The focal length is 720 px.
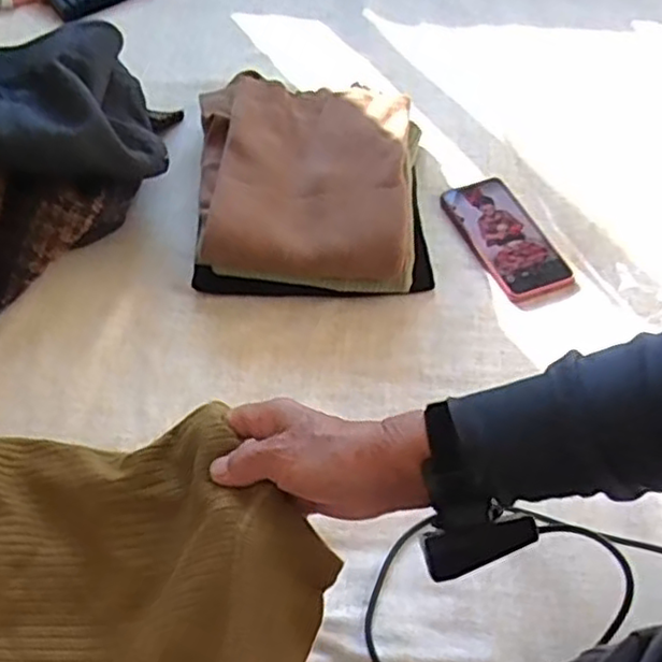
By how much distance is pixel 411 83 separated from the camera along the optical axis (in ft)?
3.038

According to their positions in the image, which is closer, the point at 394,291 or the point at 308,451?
the point at 308,451

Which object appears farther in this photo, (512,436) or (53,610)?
(53,610)

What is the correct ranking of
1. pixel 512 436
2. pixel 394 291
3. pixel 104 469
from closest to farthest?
pixel 512 436
pixel 104 469
pixel 394 291

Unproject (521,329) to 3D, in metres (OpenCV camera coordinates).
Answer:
(0.185, -0.001, 0.726)

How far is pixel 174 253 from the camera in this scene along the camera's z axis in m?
0.754

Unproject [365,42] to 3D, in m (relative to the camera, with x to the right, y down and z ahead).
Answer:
(0.047, -0.408, 1.036)

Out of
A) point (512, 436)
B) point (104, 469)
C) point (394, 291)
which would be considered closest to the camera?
point (512, 436)

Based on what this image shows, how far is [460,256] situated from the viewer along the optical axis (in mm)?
770

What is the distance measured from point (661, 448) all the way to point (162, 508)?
32.8 centimetres

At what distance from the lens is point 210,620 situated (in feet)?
1.474

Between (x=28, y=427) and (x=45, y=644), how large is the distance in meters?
0.192

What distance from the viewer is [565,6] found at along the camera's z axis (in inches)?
41.89

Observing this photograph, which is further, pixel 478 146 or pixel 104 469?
pixel 478 146

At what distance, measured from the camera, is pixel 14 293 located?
68.4 cm

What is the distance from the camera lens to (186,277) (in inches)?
28.81

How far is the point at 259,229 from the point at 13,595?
38.4cm

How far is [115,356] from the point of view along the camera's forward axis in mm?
673

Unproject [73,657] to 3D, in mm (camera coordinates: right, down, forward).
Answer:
(-180, 228, 491)

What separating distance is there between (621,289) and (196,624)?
526 millimetres

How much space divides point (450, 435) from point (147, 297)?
39.6cm

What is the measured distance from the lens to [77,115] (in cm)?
69.9

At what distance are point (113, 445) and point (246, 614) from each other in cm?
23.9
